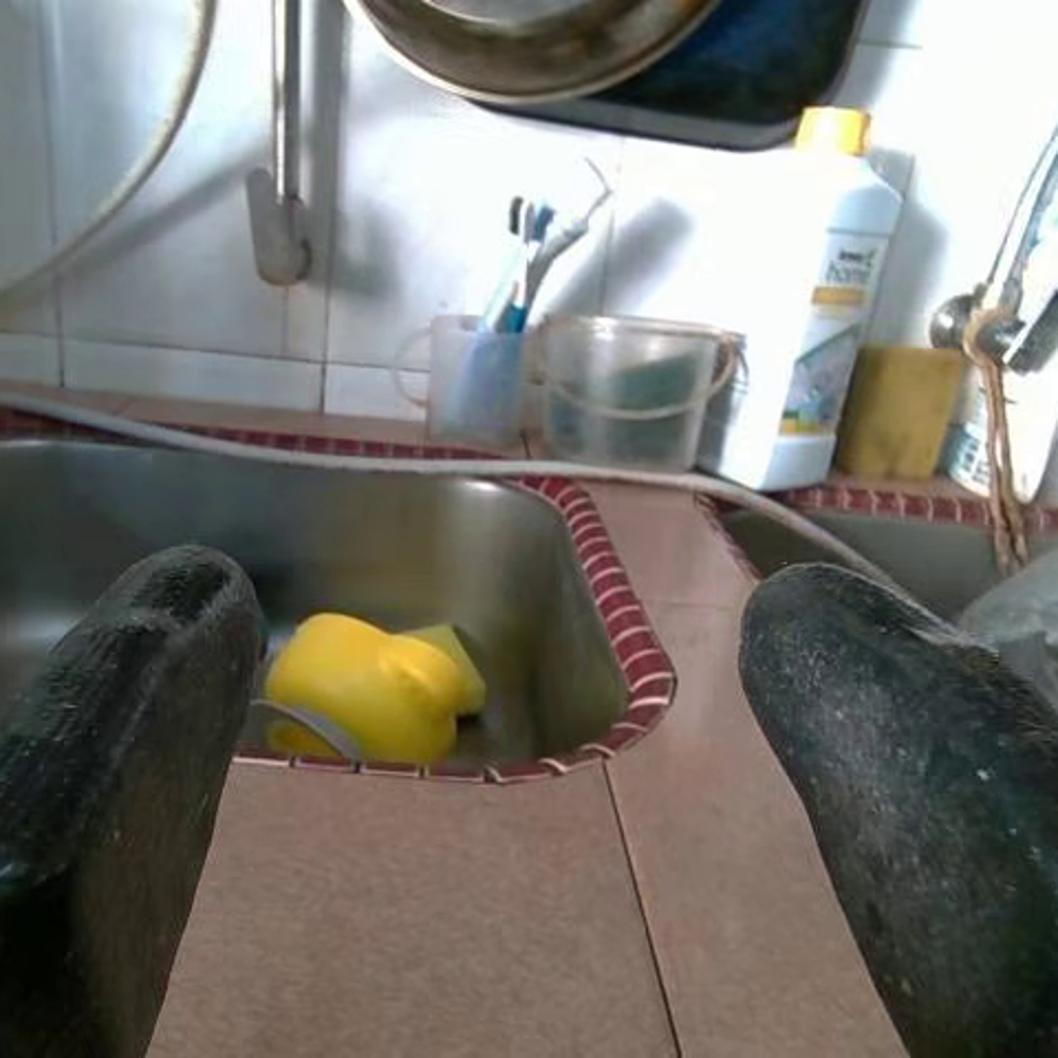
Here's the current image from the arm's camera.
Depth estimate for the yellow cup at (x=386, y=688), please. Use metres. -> 0.436 m from the camera.
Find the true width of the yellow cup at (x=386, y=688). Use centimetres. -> I'd say 5.4 cm.
